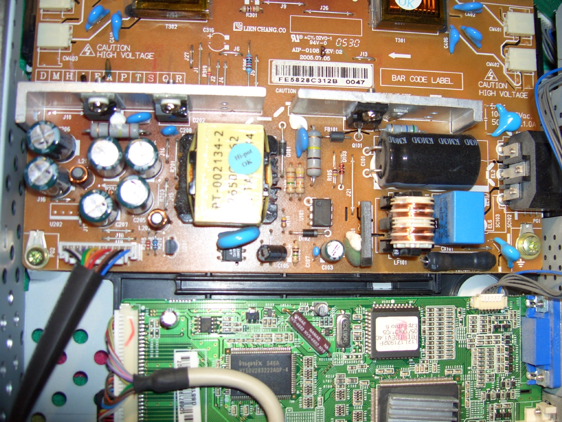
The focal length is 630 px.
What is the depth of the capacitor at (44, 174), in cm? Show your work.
Edges: (24, 176), (68, 176)
Real span ≈ 1.4 cm
Span in the image = 68 − 24 = 44 px
Depth = focal length × real span / span in the image = 630 × 1.4 / 44 = 20.0 cm
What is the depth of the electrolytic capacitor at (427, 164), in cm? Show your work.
Edges: (375, 159), (480, 162)
Real span ≈ 3.4 cm
Span in the image = √((480 − 375)² + (162 − 159)²) = 105 px
Depth = focal length × real span / span in the image = 630 × 3.4 / 105 = 20.4 cm
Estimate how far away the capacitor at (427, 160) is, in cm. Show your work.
Edges: (375, 159), (480, 163)
Real span ≈ 3.4 cm
Span in the image = √((480 − 375)² + (163 − 159)²) = 105 px
Depth = focal length × real span / span in the image = 630 × 3.4 / 105 = 20.4 cm
